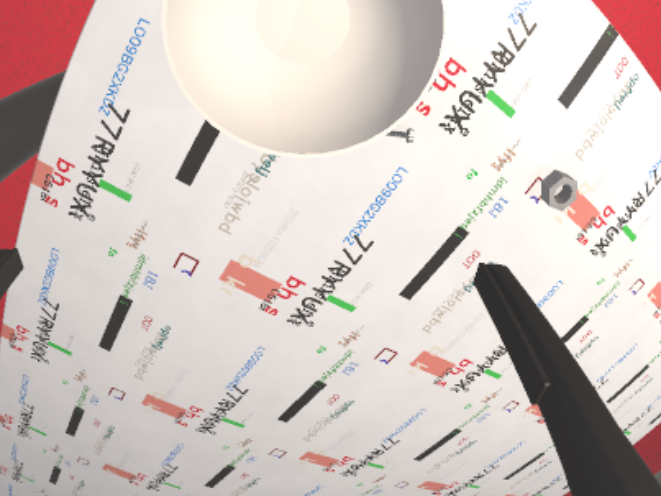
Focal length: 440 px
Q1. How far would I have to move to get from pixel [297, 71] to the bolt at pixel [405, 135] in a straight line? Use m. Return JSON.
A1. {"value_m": 0.100}

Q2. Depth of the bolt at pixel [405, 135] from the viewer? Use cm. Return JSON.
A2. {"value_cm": 34.1}

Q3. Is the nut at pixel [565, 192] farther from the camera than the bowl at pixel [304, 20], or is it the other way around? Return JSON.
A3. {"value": "nut"}

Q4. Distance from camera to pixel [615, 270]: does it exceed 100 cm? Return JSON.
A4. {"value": false}

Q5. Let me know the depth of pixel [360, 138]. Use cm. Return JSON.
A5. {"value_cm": 28.1}

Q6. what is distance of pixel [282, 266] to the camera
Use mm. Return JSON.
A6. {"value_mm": 408}

